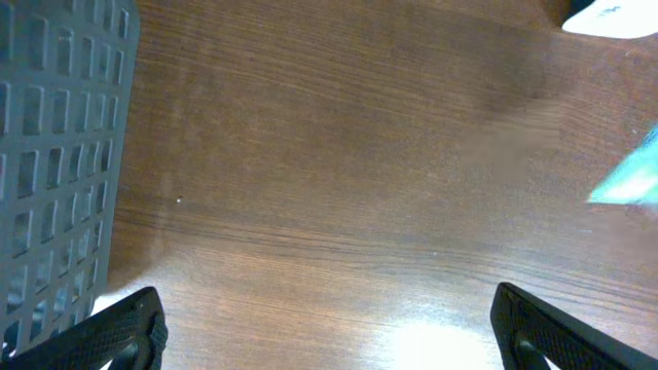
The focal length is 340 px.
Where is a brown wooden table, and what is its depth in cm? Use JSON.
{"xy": [309, 154], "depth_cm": 34.0}
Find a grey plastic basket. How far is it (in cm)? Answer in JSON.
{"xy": [51, 154], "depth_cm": 22.0}
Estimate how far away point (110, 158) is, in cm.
30.9
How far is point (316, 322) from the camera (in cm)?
37.3
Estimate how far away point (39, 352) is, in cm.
6.2
